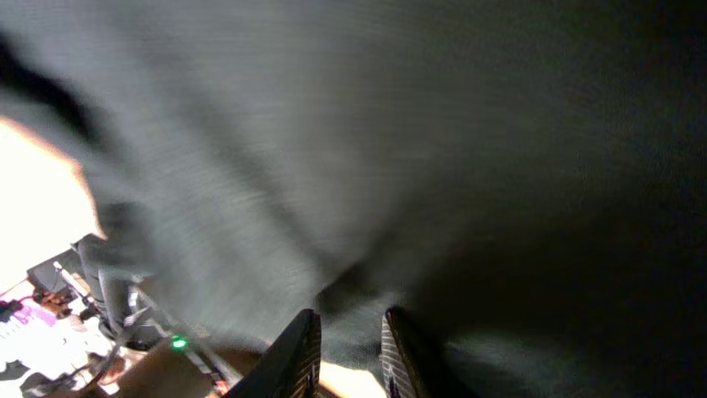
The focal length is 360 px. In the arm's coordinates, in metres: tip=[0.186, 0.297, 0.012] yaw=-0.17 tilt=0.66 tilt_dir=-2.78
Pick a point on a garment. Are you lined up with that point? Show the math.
Garment: at (428, 156)
Spot straight below the gripper: (376, 291)
Error right in the image ≈ 0.005 m
Error up in the image ≈ 0.046 m
Image right, in the arm's axes = (cos(yaw), sin(yaw)) = (cos(-0.17), sin(-0.17)) = (0.986, -0.169)
Image up, in the arm's axes = (-sin(yaw), cos(yaw)) = (0.169, 0.986)
Move = error right · image right + error up · image up = 0.005 · (0.986, -0.169) + 0.046 · (0.169, 0.986) = (0.013, 0.045) m
Target = tip + move = (0.186, 0.297) + (0.013, 0.045) = (0.199, 0.342) m
Distance to move = √(0.013² + 0.045²) = 0.047 m
Lined up (within 0.02 m)? 0.047 ≥ 0.02, so no
